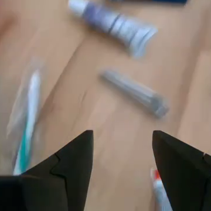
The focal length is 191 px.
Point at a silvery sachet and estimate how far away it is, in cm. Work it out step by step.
Position in the image: (135, 93)
Endpoints: (106, 70), (166, 112)
Apparent span = sqrt((166 - 106)^2 + (112 - 70)^2) = 73 px
Real span: about 7.7 cm
Distance from the camera = focal length * real span / apparent span = 191 * 7.7 / 73 = 20.1 cm
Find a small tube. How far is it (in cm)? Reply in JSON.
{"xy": [113, 23], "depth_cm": 20.0}
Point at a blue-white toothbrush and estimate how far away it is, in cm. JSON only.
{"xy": [29, 122], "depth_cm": 16.7}
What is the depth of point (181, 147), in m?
0.08
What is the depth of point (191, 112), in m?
0.21
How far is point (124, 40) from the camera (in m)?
0.21
